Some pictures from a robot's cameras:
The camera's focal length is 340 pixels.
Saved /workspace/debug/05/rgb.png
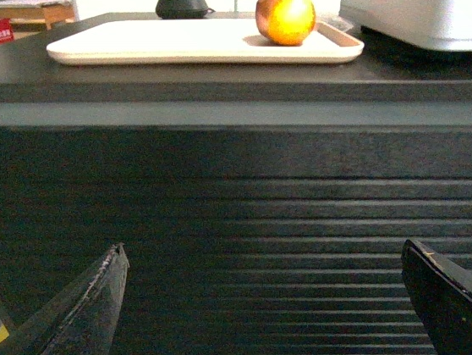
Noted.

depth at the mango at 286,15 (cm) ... 35.5
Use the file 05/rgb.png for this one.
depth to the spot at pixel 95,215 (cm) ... 33.0
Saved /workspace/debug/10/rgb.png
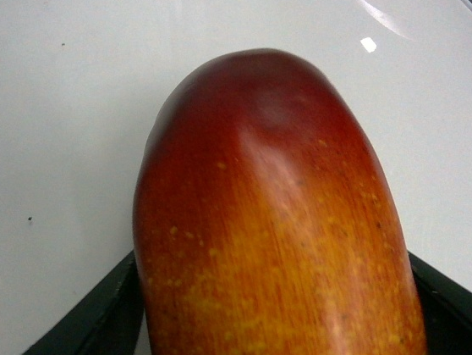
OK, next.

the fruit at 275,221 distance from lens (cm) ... 6.2
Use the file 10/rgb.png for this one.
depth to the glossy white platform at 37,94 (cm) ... 12.5
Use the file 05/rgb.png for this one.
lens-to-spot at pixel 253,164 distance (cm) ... 30.1
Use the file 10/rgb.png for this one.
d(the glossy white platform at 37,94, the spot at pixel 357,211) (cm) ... 11.9
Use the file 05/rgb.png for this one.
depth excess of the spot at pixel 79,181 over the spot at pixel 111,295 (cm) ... 22.5
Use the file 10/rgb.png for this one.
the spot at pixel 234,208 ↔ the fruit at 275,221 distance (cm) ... 0.8
